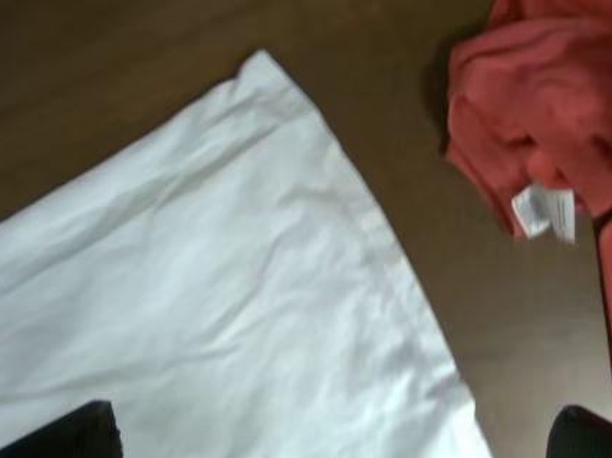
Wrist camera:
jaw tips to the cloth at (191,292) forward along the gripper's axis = 0.249 m
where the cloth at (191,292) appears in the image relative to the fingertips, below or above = above
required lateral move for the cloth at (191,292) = left
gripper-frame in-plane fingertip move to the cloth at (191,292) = 0.113 m to the left; 0.106 m down
